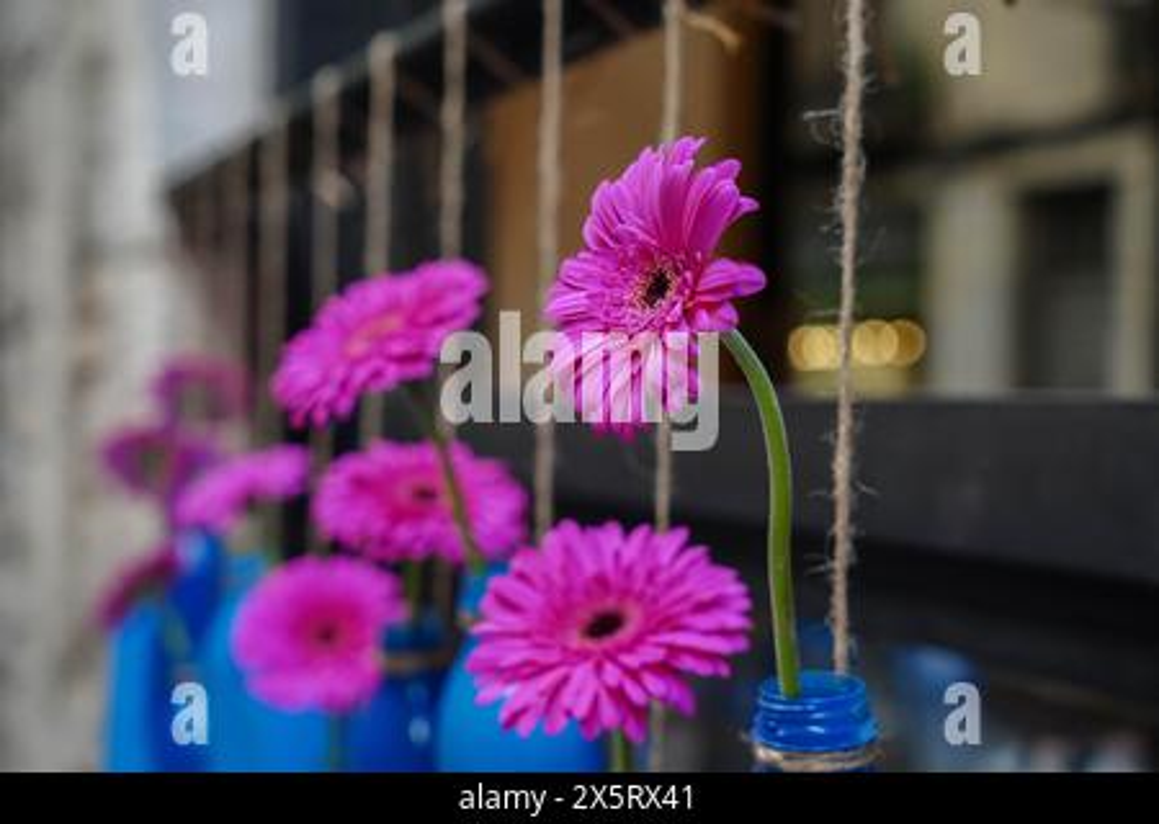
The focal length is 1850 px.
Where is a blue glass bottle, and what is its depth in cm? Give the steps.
Location: (160, 665)
Edges: (130, 771), (199, 534)
Apparent size = sqrt((199 - 130)^2 + (771 - 534)^2) = 247 px
Actual size: about 17.8 cm
Distance = focal length * actual size / apparent size = 1850 * 17.8 / 247 = 133.3 cm
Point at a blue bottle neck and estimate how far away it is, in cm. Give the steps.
Location: (815, 722)
Edges: (753, 722), (876, 724)
Apparent size = sqrt((876 - 753)^2 + (724 - 722)^2) = 123 px
Actual size: about 4.4 cm
Distance = focal length * actual size / apparent size = 1850 * 4.4 / 123 = 66.2 cm
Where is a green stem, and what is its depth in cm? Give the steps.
Location: (773, 511)
Edges: (740, 333), (794, 696)
Apparent size = sqrt((794 - 740)^2 + (696 - 333)^2) = 367 px
Actual size: about 12.9 cm
Distance = focal length * actual size / apparent size = 1850 * 12.9 / 367 = 65.0 cm
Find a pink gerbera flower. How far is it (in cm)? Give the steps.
Location: (650, 287)
Edges: (598, 423), (701, 140)
Apparent size = sqrt((701 - 598)^2 + (423 - 140)^2) = 301 px
Actual size: about 9.9 cm
Distance = focal length * actual size / apparent size = 1850 * 9.9 / 301 = 60.8 cm
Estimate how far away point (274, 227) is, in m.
1.76
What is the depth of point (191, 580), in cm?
139.0
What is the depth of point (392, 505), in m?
0.87
